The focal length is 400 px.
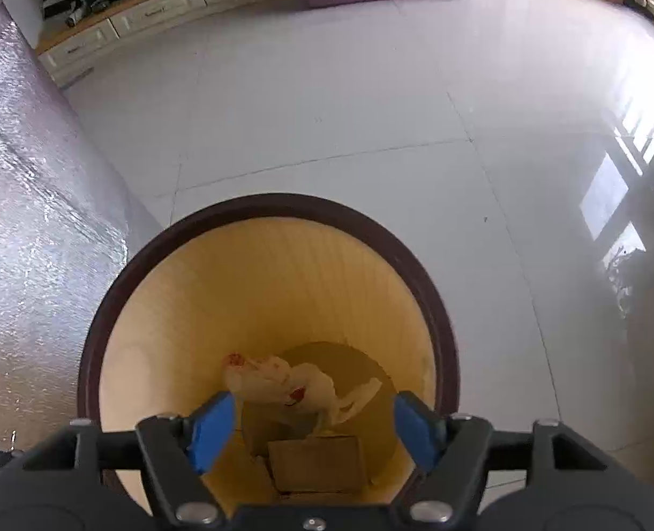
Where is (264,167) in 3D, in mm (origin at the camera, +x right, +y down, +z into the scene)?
(-154, -247, 978)

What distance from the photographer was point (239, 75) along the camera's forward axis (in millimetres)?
1211

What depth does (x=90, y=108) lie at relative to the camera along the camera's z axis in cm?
132.0

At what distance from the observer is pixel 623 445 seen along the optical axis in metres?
0.545

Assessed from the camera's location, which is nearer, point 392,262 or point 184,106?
point 392,262

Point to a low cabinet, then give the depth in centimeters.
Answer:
(159, 19), 151.2 centimeters

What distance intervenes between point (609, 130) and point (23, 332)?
1.359m

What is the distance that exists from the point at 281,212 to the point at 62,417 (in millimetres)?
310

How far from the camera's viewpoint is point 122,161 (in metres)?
1.102

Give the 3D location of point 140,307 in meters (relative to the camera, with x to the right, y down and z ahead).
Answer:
(-0.117, 0.025, 0.230)

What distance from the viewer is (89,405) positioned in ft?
0.676

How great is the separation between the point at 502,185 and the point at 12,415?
0.968 metres

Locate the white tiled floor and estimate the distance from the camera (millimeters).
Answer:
(362, 115), 1023 millimeters

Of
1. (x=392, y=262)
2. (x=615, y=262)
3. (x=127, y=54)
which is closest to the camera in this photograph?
(x=392, y=262)

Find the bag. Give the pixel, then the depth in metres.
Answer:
[279,385], 0.375 metres

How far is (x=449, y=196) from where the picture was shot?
2.821 ft

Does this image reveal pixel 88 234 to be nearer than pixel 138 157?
Yes

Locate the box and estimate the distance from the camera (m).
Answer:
(314, 461), 0.281 m

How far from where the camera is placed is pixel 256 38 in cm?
132.7

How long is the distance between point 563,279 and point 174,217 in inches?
35.76

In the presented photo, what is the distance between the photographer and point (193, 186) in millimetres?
989
